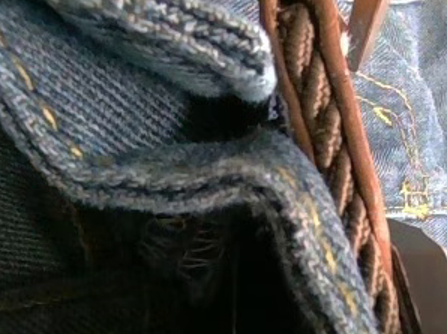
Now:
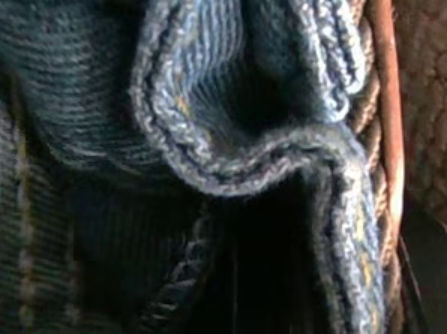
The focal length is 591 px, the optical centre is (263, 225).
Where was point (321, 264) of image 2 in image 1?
moved
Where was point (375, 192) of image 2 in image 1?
moved
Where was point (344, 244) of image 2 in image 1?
moved
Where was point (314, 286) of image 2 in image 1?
on the gripper
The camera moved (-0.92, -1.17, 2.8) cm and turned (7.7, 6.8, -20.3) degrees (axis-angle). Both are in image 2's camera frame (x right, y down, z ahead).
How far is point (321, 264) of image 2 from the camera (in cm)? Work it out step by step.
Same point in image 1: it moved, so can't triangulate
Estimated depth ≈ 5.7 cm
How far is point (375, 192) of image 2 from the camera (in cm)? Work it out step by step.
Same point in image 1: it moved, so can't triangulate
Estimated depth ≈ 6.4 cm
